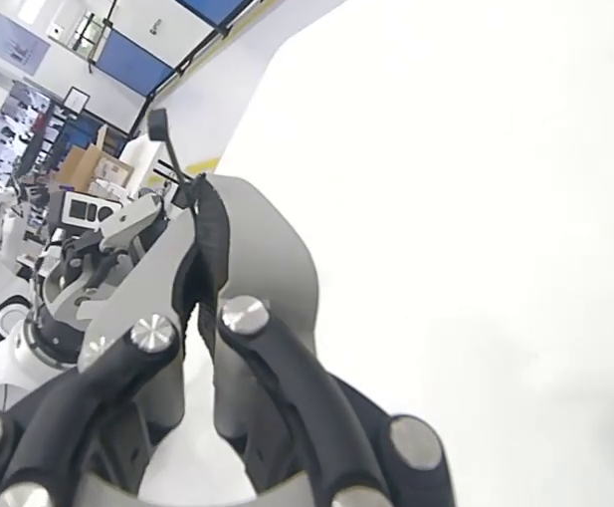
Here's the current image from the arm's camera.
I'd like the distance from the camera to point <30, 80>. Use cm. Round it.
Around 406 cm

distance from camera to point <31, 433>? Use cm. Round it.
Around 6 cm

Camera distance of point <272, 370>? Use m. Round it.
Around 0.08 m

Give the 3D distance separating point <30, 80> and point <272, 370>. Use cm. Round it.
Around 525 cm

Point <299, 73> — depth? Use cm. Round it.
Around 63 cm

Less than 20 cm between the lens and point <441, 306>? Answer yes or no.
No

